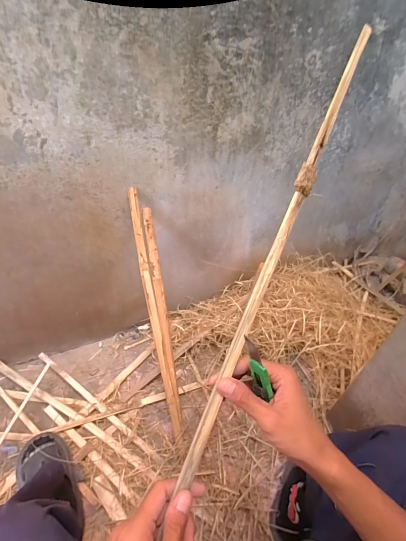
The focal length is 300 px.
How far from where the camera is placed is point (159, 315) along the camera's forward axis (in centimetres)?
89.6

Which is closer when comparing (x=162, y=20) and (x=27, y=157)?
(x=162, y=20)

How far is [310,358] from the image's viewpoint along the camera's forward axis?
104.4 cm

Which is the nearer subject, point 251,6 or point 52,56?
point 52,56

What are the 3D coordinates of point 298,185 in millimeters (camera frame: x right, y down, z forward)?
(118, -105, 365)

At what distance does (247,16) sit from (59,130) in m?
0.49

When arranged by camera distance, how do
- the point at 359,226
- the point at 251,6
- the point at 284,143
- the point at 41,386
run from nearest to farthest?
1. the point at 251,6
2. the point at 284,143
3. the point at 41,386
4. the point at 359,226

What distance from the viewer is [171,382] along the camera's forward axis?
0.88 m

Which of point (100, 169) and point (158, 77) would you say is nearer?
point (158, 77)

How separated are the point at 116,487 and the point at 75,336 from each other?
1.722ft

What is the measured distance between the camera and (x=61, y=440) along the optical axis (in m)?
0.87

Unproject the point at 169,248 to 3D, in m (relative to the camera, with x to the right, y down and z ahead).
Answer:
(-0.113, -0.076, 1.015)

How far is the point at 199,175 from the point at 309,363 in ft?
2.41

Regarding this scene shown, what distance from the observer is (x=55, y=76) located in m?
0.61

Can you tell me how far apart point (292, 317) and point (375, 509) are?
2.535ft

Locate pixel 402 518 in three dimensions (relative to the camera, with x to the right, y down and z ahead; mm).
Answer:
(211, 262, 312)

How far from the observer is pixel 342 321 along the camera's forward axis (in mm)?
1050

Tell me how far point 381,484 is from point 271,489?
516 millimetres

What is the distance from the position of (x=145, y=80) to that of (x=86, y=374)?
95.4 cm

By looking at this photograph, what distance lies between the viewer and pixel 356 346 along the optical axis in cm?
99.5

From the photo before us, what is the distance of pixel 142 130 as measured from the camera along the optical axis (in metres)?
0.74

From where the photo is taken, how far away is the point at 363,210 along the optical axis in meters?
1.26

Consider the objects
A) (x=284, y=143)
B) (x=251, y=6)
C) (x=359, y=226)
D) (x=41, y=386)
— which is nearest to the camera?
(x=251, y=6)
